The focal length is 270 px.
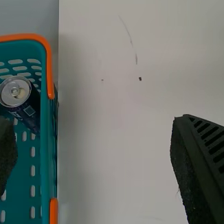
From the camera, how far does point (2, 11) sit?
542 mm

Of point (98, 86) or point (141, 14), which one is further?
point (141, 14)

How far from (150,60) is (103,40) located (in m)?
0.085

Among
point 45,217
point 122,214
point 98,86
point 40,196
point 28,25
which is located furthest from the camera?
point 28,25

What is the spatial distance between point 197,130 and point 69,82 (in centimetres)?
33.4

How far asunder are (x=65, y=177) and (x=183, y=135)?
289mm

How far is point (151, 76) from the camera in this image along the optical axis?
0.407m

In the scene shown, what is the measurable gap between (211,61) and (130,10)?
0.534 feet

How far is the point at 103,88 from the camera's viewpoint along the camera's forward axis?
1.336ft

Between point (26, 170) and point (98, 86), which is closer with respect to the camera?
point (98, 86)

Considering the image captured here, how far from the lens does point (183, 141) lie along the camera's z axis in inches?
3.87

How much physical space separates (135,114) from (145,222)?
0.141 meters

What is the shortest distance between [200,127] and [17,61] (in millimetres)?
403

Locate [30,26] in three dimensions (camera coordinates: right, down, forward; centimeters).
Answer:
(-18.2, -19.2, 58.9)

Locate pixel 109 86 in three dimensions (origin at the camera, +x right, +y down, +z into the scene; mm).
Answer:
(-4, -40, 408)

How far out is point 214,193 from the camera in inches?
2.98

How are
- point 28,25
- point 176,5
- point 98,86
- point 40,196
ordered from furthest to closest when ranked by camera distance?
point 28,25 > point 40,196 > point 176,5 > point 98,86

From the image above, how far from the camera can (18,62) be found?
0.448 meters

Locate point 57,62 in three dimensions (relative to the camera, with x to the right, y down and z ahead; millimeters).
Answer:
(-102, -93, 497)

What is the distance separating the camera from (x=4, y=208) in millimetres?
494

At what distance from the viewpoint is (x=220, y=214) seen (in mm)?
70

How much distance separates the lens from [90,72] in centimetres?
42.0

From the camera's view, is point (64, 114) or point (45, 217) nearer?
point (45, 217)
